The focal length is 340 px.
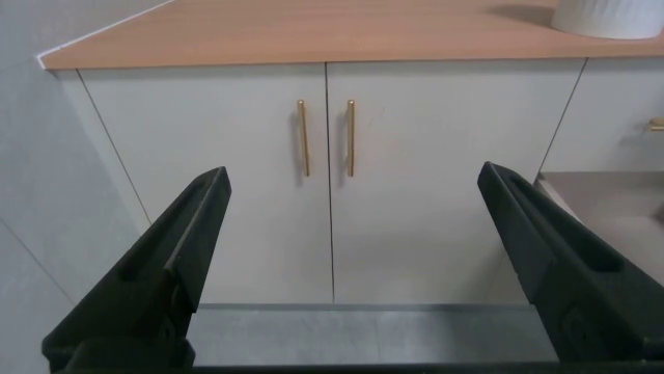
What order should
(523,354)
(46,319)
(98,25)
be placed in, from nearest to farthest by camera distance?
(46,319), (98,25), (523,354)

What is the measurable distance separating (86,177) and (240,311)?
24.81 inches

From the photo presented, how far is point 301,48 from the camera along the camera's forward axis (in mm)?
523

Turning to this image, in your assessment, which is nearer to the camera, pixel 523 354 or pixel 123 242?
pixel 123 242

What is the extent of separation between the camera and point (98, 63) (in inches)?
20.47

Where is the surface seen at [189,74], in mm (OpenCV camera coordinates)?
(-226, -187, 532)

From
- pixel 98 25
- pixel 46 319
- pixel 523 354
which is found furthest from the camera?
pixel 523 354

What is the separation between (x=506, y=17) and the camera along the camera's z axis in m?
0.687

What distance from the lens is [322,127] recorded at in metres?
0.589

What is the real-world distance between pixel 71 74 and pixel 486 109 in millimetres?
688

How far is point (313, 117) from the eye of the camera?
1.896 ft

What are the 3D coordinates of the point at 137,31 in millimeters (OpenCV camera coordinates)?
(-377, -311, 643)

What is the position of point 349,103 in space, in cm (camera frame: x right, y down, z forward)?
(2.9, -14.2, 54.1)

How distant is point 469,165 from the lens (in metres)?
0.633

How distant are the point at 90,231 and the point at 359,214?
1.708 feet

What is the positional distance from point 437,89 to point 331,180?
254 millimetres

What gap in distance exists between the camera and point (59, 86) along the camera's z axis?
0.545 m

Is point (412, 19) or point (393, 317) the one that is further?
point (393, 317)

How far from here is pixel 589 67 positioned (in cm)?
51.1

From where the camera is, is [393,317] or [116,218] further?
[393,317]

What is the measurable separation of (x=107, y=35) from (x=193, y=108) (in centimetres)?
24.5

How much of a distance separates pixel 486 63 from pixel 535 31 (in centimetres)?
15.6

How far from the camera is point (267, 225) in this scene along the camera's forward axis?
748 millimetres
